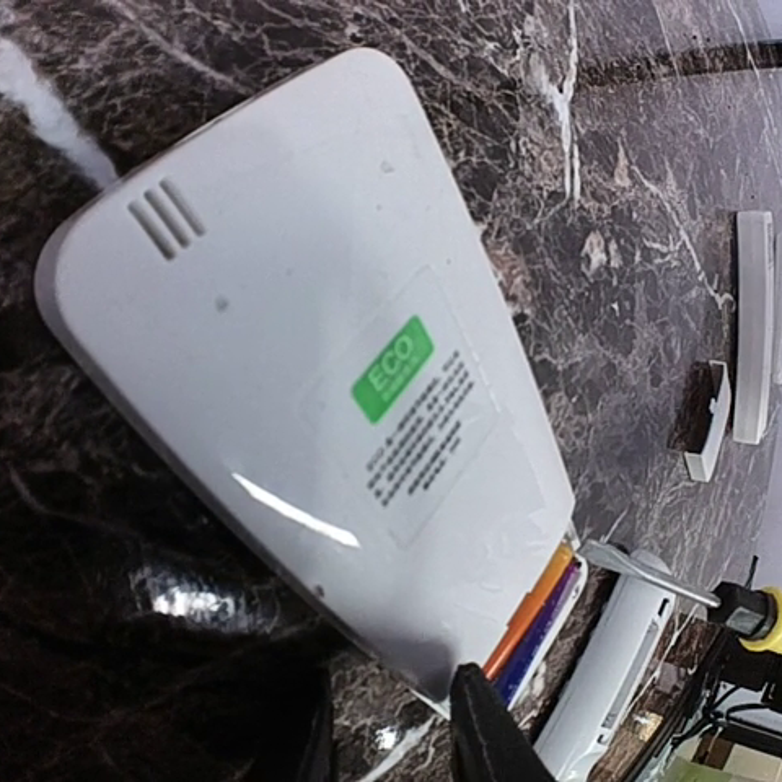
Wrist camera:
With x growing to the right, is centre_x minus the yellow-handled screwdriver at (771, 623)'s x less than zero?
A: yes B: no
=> A
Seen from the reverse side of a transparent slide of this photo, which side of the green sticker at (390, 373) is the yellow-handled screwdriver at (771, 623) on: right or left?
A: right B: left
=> B
